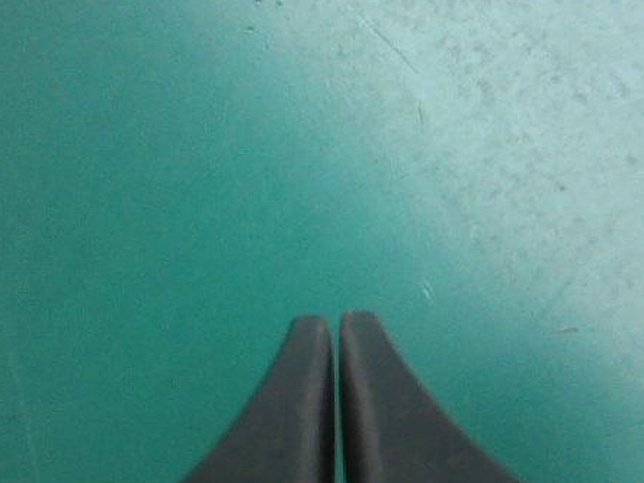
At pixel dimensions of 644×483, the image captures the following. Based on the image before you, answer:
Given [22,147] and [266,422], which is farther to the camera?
[22,147]

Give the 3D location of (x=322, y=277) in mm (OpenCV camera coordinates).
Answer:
(0, 15, 297)

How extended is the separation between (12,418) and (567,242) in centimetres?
25.2

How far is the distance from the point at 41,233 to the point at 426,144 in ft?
0.610

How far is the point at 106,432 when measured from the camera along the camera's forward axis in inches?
12.54

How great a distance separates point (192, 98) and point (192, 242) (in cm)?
6.7

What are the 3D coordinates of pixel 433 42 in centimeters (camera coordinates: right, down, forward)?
(4.6, -8.2, 29.3)

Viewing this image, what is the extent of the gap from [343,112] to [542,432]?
14.6 centimetres

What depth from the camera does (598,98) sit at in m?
0.270

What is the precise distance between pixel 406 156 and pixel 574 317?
8.9 cm

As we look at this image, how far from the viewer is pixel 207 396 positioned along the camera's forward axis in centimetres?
30.6

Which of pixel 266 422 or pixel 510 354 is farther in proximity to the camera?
pixel 510 354

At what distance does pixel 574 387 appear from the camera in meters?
0.264

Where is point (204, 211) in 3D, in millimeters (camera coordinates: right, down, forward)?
(-52, -13, 317)

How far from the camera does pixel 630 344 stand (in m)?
0.260

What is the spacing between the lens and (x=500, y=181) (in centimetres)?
27.9

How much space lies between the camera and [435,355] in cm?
28.0

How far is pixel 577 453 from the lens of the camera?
26.1 cm

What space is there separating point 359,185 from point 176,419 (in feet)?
0.407

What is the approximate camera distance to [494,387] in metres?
0.272
